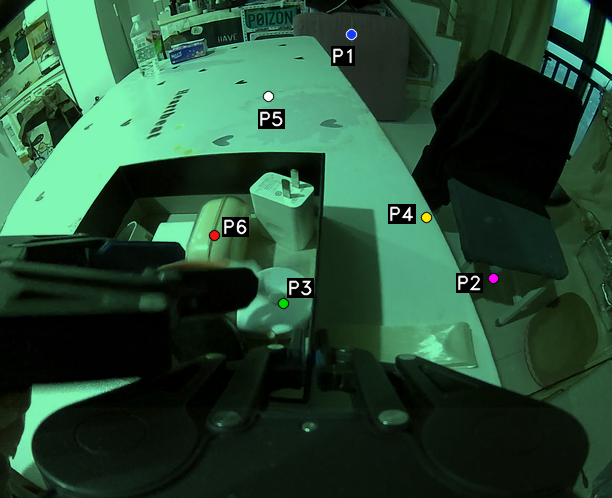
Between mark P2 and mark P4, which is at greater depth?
Mark P2 sits farther back.
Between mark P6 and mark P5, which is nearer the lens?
Looks like mark P6.
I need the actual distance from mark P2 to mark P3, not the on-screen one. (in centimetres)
Estimated: 116.5 cm.
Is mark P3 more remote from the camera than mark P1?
Nope
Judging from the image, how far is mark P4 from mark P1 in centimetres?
~163.7 cm
